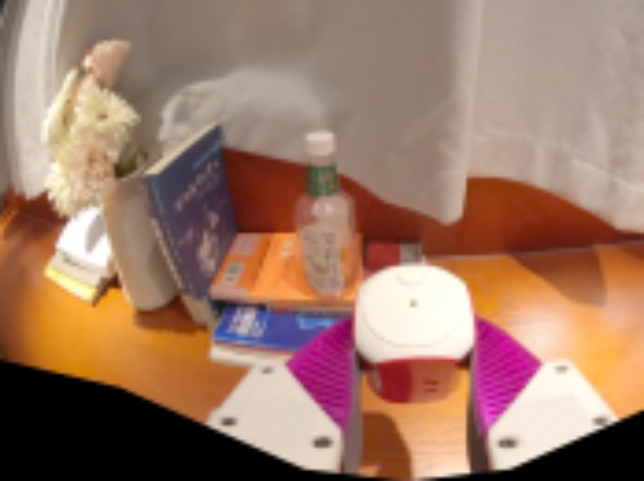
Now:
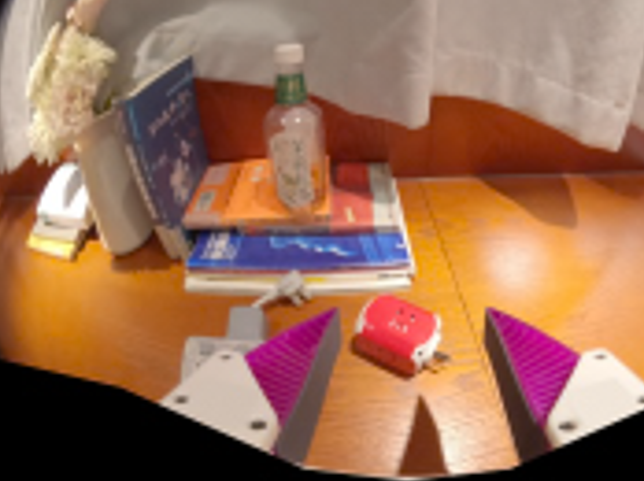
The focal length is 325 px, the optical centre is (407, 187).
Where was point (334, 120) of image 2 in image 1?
[366, 202]
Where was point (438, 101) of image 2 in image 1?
[472, 182]
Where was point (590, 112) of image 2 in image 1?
[626, 197]
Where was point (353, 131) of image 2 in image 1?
[385, 210]
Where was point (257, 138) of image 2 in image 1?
[286, 213]
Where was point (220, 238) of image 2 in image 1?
[246, 313]
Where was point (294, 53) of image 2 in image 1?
[325, 144]
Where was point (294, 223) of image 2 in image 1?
[322, 305]
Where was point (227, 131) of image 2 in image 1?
[257, 202]
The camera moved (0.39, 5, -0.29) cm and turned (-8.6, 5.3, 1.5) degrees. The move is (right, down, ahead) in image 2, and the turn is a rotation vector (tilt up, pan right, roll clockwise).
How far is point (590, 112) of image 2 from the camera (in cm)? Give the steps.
In image 1: (626, 197)
Lens distortion: too large to triangulate
Estimated depth ≈ 36.5 cm
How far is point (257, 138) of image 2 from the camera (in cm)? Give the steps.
In image 1: (286, 213)
Lens distortion: too large to triangulate
Estimated depth ≈ 46.8 cm
